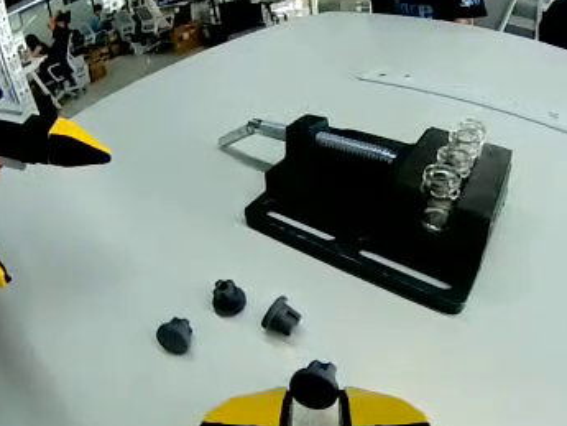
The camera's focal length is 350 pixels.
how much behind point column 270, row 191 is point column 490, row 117 7.0 cm farther.
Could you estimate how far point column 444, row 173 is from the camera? I'd estimate 16.6 cm.
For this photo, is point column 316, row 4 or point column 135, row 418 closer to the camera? That's point column 135, row 418.
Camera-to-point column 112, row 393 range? I'd estimate 15.1 cm.
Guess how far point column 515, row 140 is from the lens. Roughly 27.8 cm from the viewpoint.
